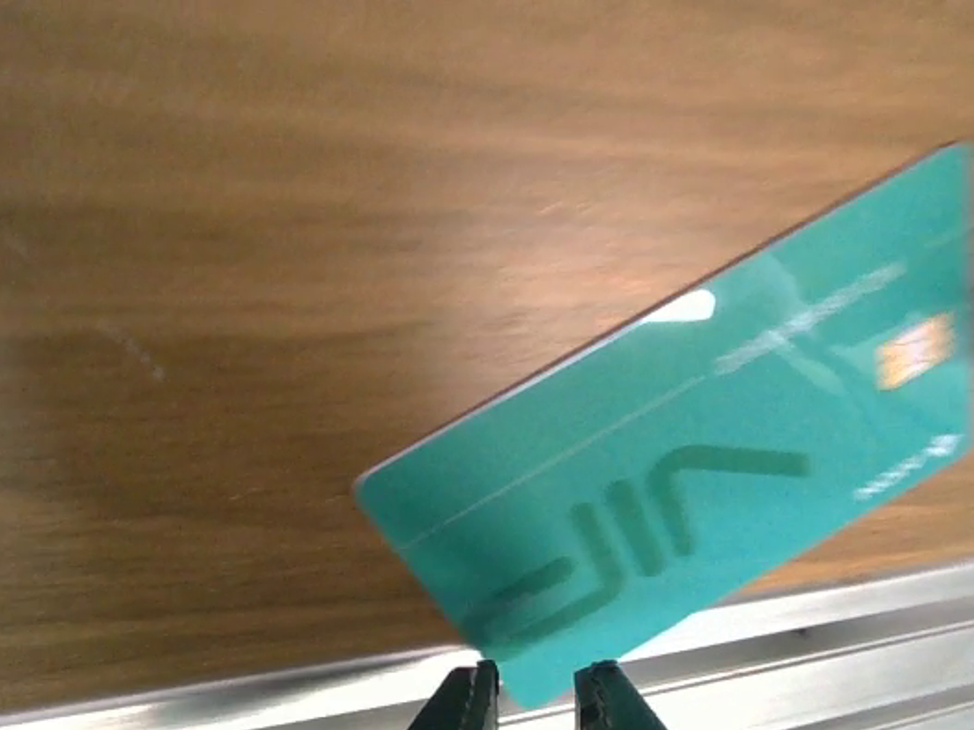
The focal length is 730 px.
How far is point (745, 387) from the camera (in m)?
0.096
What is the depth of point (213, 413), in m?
0.075
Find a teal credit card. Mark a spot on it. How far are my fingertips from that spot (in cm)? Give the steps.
Where the fingertips would meet: at (535, 711), depth ≈ 9.5 cm
Teal credit card: at (780, 398), depth ≈ 10.0 cm
Forward = object depth - fingertip depth = 10.0 - 9.5 = 0.5 cm
Right of the fingertips ≈ 3.4 cm
Down from the fingertips ≈ -4.1 cm
Total distance = sqrt(forward^2 + right^2 + down^2) = sqrt(0.5^2 + 3.4^2 + (-4.1)^2) = 5.3 cm
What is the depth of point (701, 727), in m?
0.138
